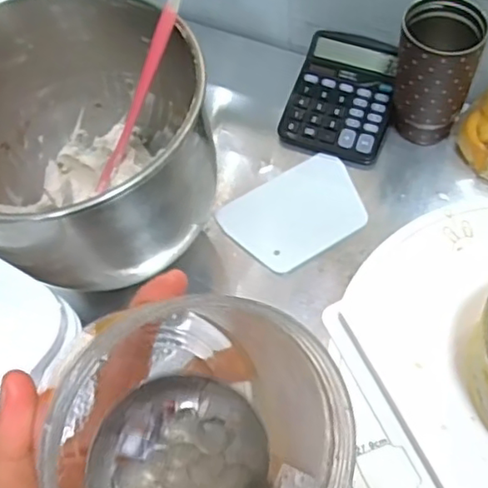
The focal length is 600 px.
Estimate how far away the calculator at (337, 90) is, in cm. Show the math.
Edge pixels: (363, 36), (324, 153)
Actual size ≈ 14.4 cm
Size in pixels = √((363 − 324)² + (153 − 36)²) = 123 px
Depth = focal length × actual size ÷ size in pixels = 600 × 14.4 ÷ 123 = 70.2 cm
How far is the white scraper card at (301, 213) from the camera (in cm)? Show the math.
Edge pixels: (227, 236), (347, 169)
Actual size ≈ 14.6 cm
Size in pixels = √((347 − 227)² + (236 − 169)²) = 137 px
Depth = focal length × actual size ÷ size in pixels = 600 × 14.6 ÷ 137 = 63.9 cm
